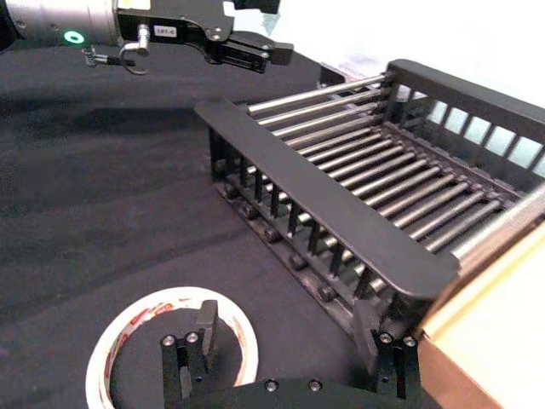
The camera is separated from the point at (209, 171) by 34.1 centimetres.
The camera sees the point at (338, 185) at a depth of 18.8 centimetres.
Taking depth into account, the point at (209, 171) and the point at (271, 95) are 20.8 centimetres apart.
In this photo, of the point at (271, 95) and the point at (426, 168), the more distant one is the point at (271, 95).
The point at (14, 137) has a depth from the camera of 37.7 centimetres.
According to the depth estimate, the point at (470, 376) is 16.2 centimetres from the camera.
